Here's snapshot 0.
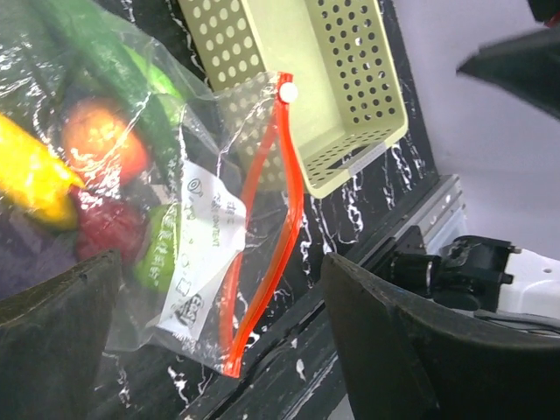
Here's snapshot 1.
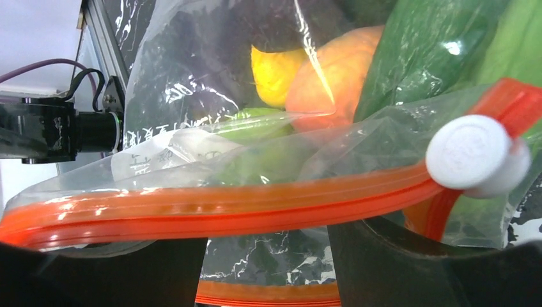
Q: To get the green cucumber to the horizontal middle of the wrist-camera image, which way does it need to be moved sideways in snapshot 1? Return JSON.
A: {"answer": "left"}
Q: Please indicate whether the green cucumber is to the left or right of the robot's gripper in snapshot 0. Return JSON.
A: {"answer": "left"}
